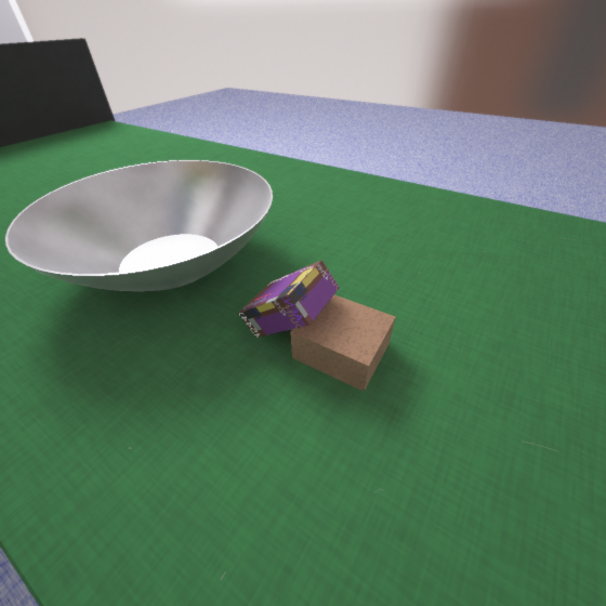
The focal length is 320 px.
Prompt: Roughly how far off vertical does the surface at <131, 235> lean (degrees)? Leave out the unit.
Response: 52

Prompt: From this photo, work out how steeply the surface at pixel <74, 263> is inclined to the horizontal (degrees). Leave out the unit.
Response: 42

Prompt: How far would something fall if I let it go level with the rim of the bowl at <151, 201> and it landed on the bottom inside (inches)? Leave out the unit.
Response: 2.8

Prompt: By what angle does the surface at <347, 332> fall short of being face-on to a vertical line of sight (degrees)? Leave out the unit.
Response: 0

